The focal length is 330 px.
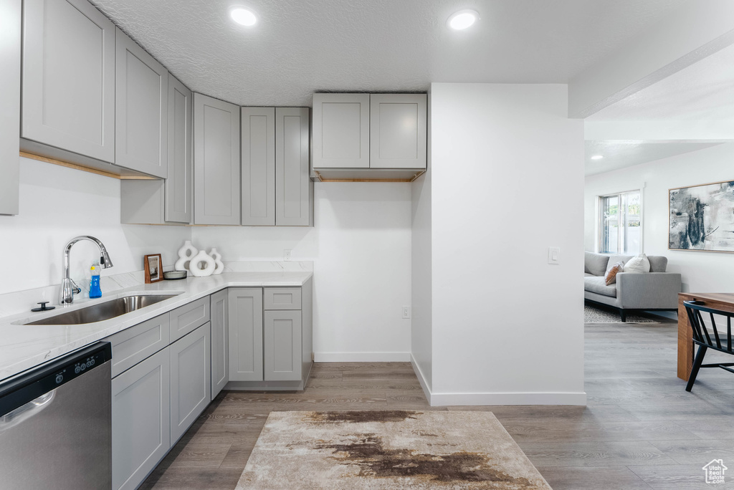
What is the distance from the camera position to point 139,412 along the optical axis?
150cm

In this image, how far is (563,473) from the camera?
174 cm

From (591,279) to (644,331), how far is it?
1323 millimetres

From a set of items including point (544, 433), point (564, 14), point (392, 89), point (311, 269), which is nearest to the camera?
point (564, 14)

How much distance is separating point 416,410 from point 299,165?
2.16 m

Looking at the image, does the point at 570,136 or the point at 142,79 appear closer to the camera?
the point at 142,79

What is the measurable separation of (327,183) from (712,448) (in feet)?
10.7

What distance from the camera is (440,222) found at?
2414 mm

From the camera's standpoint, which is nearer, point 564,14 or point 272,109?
point 564,14

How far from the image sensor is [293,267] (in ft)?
10.6

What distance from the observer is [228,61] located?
2.13 meters

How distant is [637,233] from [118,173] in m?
7.37

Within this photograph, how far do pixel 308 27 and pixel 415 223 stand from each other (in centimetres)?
178

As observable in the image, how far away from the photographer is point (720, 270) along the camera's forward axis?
4.36 meters

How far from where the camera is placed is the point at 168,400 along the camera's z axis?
1.73 m

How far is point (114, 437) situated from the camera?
1342 millimetres

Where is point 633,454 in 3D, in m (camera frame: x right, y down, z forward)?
(1.52, 1.20, 1.89)

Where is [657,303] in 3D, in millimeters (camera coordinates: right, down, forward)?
(4150, 834, 4723)

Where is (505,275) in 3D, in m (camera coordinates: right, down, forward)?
(1.02, 0.22, 2.44)

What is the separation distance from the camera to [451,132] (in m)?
2.40

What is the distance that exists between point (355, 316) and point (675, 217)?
519cm

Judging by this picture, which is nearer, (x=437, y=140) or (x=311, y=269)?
(x=437, y=140)

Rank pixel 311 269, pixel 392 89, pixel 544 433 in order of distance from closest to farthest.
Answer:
pixel 544 433 → pixel 392 89 → pixel 311 269
